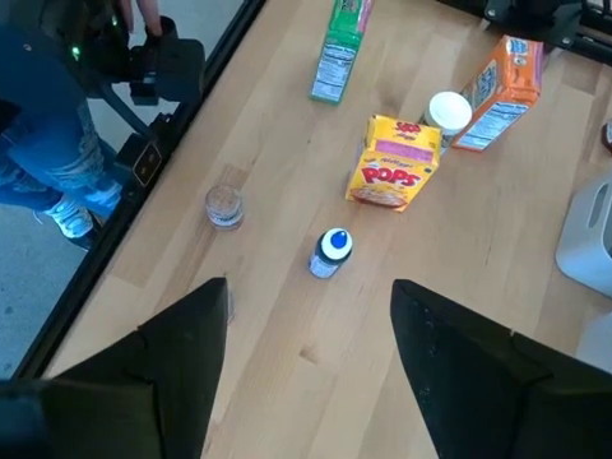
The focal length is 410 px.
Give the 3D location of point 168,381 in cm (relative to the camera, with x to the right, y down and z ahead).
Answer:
(-2.1, 2.3, 6.2)

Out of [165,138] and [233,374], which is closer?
[233,374]

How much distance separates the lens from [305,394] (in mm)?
438

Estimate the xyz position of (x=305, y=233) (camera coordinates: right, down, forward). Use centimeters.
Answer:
(-0.2, 0.5, 49.1)

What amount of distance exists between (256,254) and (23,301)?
3.573 feet

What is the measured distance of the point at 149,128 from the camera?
0.462 meters

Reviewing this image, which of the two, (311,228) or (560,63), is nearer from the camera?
(311,228)

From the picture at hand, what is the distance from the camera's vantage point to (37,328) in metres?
1.172

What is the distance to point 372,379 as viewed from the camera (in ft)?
1.478

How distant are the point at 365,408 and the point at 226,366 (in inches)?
6.03

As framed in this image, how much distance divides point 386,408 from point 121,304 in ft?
1.010

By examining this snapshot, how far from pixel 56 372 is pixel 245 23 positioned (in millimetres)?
502

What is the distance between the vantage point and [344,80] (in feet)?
1.623

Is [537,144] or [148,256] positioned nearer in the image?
[148,256]

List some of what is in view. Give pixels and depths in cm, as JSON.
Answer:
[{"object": "blue-capped bottle", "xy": [330, 250], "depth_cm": 38.9}, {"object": "yellow box", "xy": [394, 162], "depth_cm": 41.1}]

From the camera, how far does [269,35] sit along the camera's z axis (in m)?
0.572

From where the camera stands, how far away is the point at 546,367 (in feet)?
0.213

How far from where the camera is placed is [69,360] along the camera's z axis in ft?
1.381
